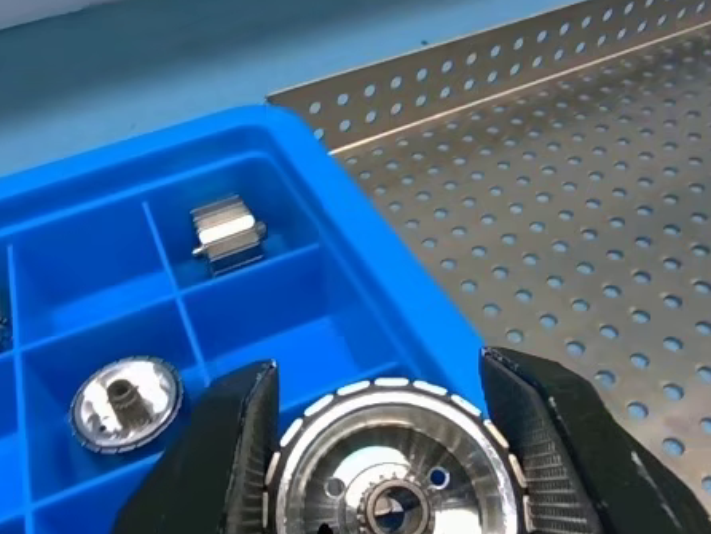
Operator: Which is nearest the camera out of the spot at (533,39) and the metal rollers at (394,517)?
Robot: the metal rollers at (394,517)
Operator: Verify: the spot at (477,302) has smaller depth from the camera than the spot at (318,113).
Robot: yes
Operator: Looking at this photo, is the spot at (180,292) or the spot at (648,236) farther from where the picture was taken?
Robot: the spot at (648,236)
Operator: Quick check: how far is the metal rollers at (394,517) from the spot at (601,413), in mm?
Robot: 33 millimetres
Operator: For this image, determine the depth of the spot at (601,413). (in mm)
Robot: 82 millimetres
Operator: The spot at (78,209): less than 100 millimetres from camera?
Robot: no
